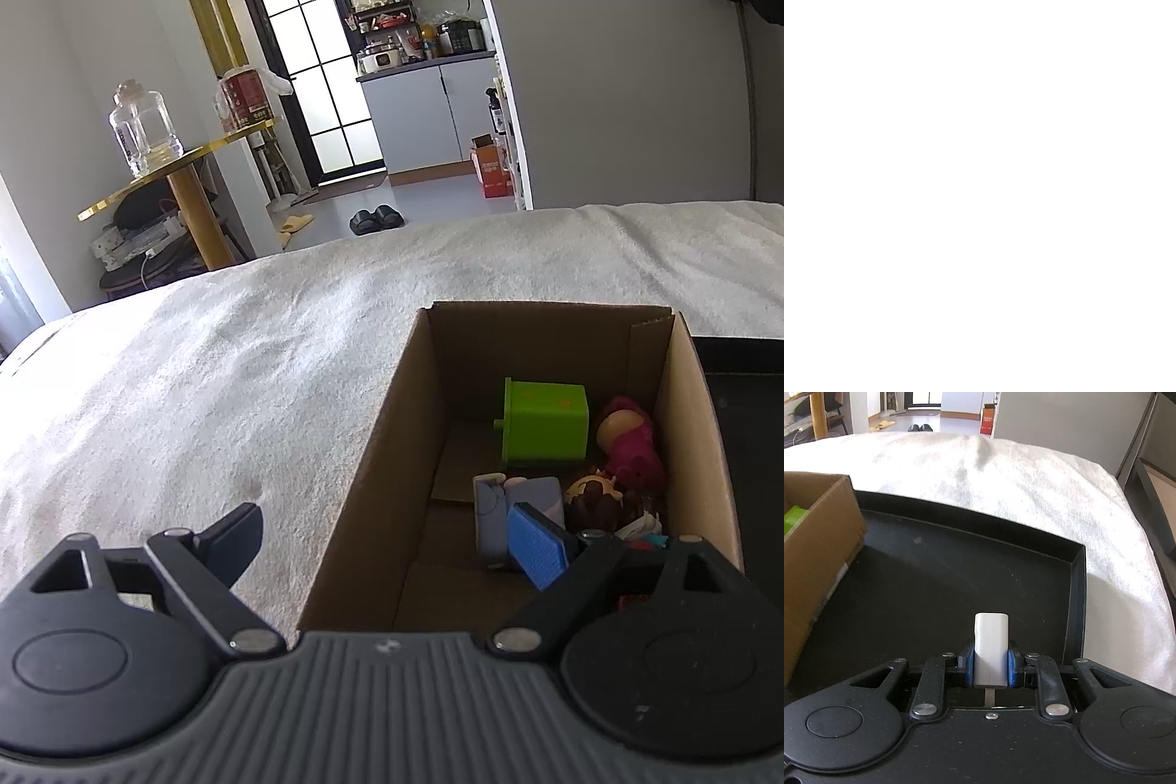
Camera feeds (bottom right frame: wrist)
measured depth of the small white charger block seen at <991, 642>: 113 mm
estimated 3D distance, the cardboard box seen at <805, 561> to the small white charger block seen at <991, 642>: 153 mm
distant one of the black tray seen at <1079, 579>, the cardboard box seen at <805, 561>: The black tray
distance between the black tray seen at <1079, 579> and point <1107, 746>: 187 mm
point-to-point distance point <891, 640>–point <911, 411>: 3112 mm
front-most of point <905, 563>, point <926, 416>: Point <905, 563>
